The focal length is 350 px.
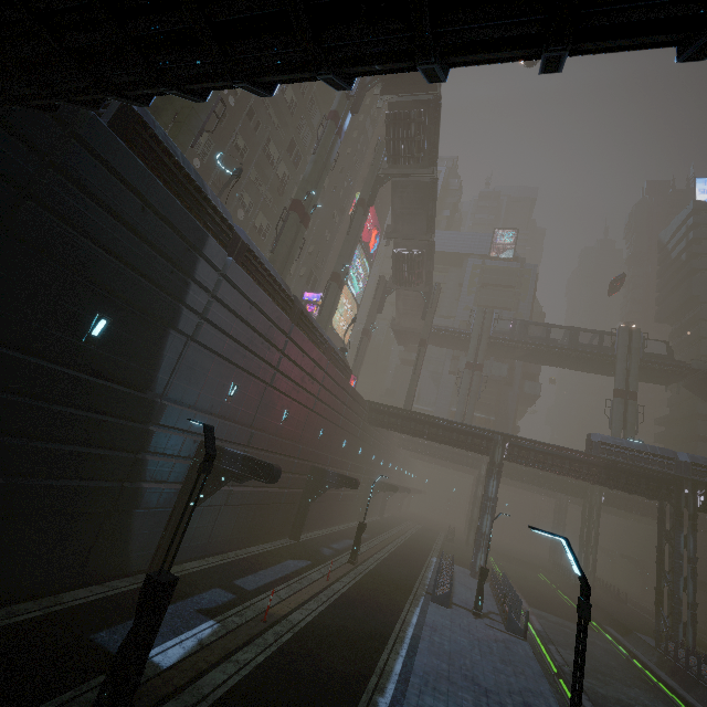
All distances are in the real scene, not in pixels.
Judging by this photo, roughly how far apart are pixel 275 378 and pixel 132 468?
8.08 m

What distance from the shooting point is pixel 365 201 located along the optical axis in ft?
120

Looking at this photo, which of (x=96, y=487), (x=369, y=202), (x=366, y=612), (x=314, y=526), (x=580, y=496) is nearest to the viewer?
(x=96, y=487)

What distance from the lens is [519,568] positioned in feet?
167

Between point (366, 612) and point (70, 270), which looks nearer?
point (70, 270)

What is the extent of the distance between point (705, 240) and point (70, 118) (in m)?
82.9

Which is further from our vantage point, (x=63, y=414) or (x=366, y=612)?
(x=366, y=612)

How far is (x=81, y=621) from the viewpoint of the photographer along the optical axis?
9234 millimetres

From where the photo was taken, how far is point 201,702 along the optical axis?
25.7 ft

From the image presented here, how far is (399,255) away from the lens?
142 ft

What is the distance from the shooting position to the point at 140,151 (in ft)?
34.7

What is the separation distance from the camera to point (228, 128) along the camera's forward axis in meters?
27.0

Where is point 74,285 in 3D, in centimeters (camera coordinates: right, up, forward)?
(-724, 176, 918)

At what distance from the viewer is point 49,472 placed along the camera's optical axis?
30.2 ft

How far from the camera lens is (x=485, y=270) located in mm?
65062

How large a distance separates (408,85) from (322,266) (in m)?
19.3

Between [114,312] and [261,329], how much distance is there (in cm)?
693

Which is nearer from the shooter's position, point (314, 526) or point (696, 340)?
point (314, 526)

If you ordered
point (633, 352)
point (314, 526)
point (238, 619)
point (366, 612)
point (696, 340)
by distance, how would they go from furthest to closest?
point (696, 340), point (633, 352), point (314, 526), point (366, 612), point (238, 619)

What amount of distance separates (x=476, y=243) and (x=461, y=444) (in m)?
50.7

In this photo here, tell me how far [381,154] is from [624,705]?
4541 centimetres

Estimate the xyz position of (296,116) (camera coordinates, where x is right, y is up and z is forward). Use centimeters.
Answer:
(-558, 2325, 3469)

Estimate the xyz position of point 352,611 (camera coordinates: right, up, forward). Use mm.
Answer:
(-24, -11059, 15156)
